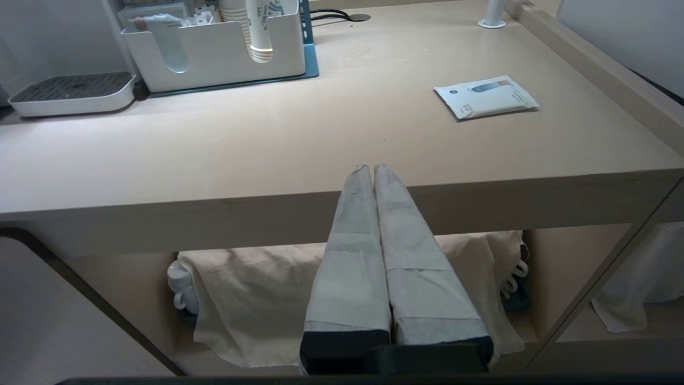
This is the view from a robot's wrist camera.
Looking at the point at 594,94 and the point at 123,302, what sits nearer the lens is the point at 594,94.
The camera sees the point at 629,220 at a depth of 0.469 metres.
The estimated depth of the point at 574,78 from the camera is 0.557 metres.
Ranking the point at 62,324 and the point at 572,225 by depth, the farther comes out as the point at 62,324.
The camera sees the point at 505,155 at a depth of 0.431 metres.
